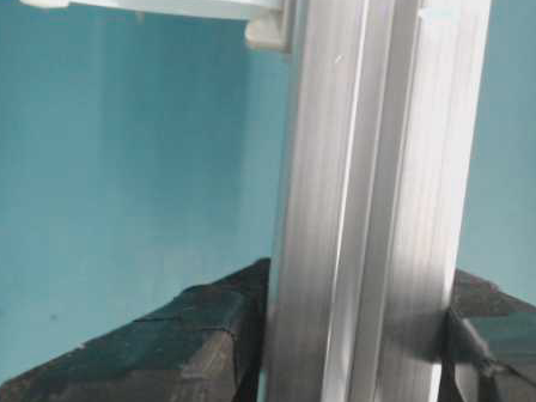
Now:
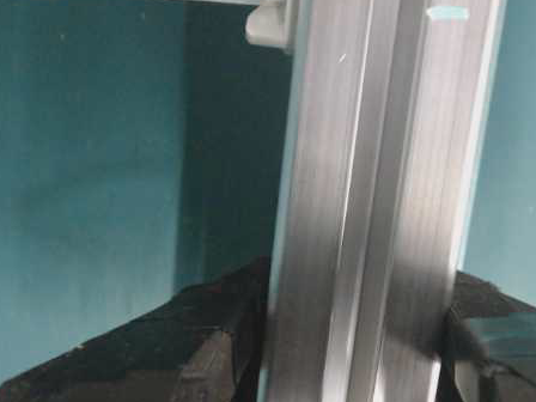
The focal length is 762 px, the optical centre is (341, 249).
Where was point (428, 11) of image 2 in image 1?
moved
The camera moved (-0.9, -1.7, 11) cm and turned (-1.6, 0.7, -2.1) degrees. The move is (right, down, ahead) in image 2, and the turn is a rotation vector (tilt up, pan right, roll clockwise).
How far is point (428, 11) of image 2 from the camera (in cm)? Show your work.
Same point in image 1: it moved, so can't triangulate
Estimated depth ≈ 11.5 cm
